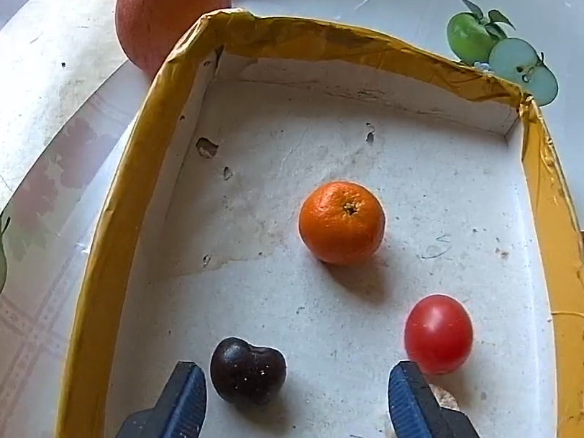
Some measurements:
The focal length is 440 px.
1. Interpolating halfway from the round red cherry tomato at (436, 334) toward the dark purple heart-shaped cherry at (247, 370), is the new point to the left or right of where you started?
left
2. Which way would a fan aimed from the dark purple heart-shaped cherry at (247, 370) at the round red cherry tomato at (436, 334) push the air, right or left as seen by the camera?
right
